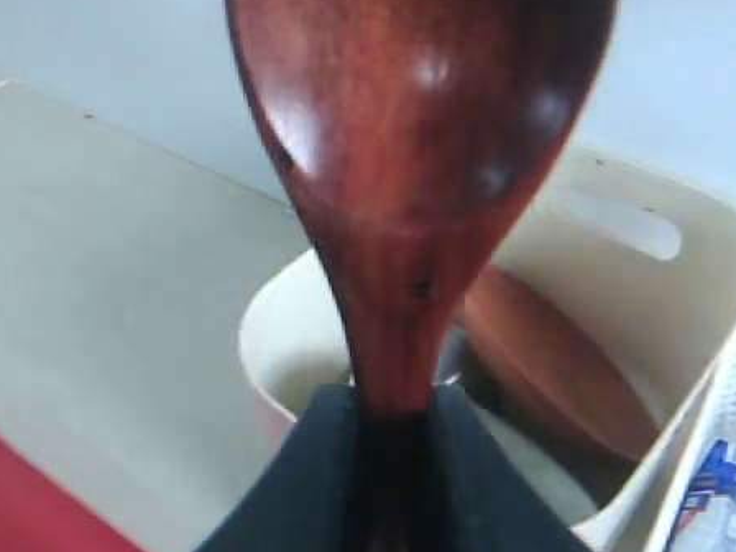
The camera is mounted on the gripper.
* **the milk carton at (731, 538) z distance from camera (cm):** 37.6
* **d(the brown plate at (551, 358), the dark wooden spoon at (419, 104)) (cm):** 37.2
* **pixel (620, 156) distance to camera (cm):** 44.8
* **the brown plate at (551, 358) camera distance (cm):** 44.7
